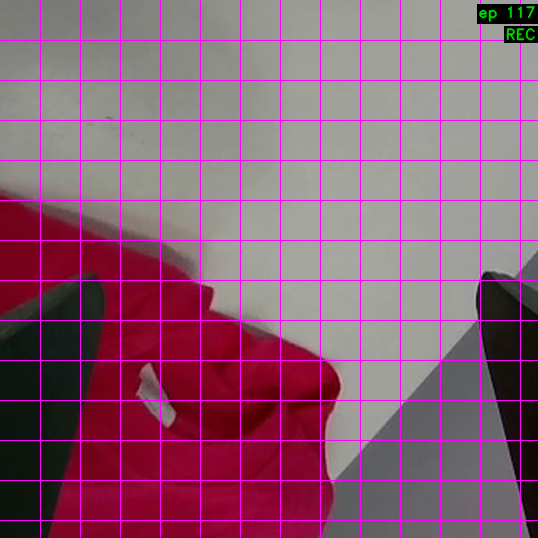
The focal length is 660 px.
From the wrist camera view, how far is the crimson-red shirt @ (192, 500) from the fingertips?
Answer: Around 20.8 cm
